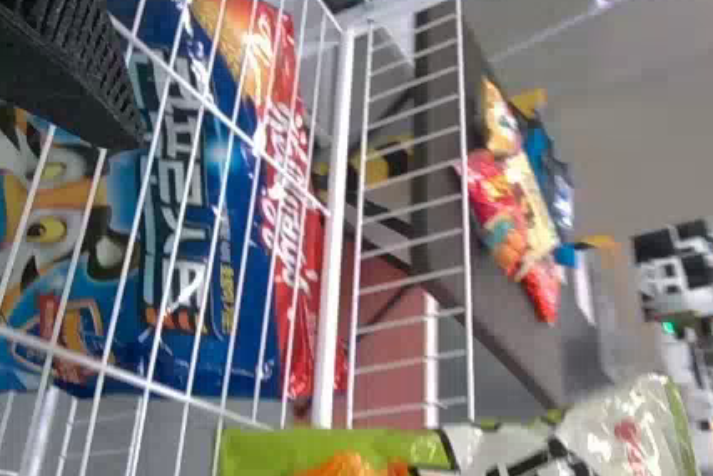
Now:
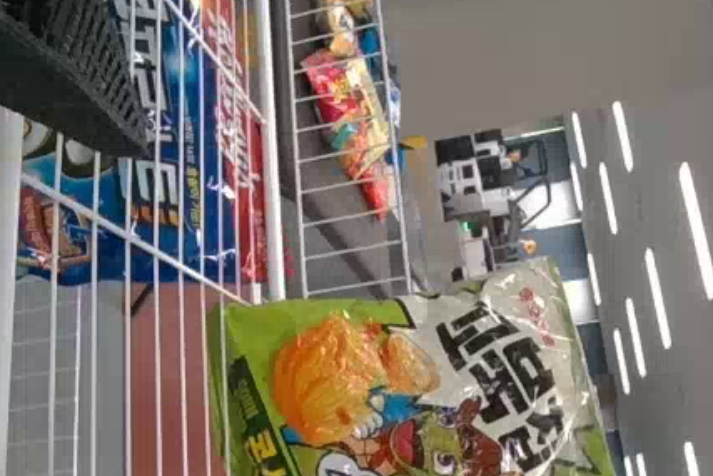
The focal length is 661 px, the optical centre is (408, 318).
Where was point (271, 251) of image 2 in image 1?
[320, 361]
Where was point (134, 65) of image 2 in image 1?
[171, 157]
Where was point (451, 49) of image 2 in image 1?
[631, 141]
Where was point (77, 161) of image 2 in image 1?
[106, 262]
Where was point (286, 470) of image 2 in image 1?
out of view
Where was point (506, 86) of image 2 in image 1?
[696, 175]
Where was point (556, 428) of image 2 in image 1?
out of view
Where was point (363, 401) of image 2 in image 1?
out of view
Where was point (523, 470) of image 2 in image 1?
out of view
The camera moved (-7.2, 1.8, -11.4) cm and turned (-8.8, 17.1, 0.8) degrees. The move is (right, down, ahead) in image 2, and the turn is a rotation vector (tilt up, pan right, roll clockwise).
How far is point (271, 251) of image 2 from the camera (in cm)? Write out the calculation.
Match in image 1: (320, 361)
Lens distortion: small
With the camera's turn undone = (320, 361) rotated by (8.8, -17.1, -0.8) degrees = (103, 261)
Shift in x = 103 − 271 = -168 px
Pixels from centre = 103 − 408 = -305 px
Depth = (focal length × move right − pixels from centre × move ahead) / shift = (661 × (-7.2) − (-305) × (-11.4)) / (-168) = (-4759.2 − 3477) / (-168) = -8236.2 / (-168) = 49.0 cm
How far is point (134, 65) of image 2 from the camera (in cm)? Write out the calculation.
Match in image 1: (171, 157)
Lens distortion: small
With the camera's turn undone = (171, 157) rotated by (8.8, -17.1, -0.8) degrees = (-115, 8)
Shift in x = -115 − 134 = -249 px
Pixels from centre = -115 − 408 = -523 px
Depth = (focal length × move right − pixels from centre × move ahead) / shift = (661 × (-7.2) − (-523) × (-11.4)) / (-249) = (-4759.2 − 5962.2) / (-249) = -10721.4 / (-249) = 43.1 cm
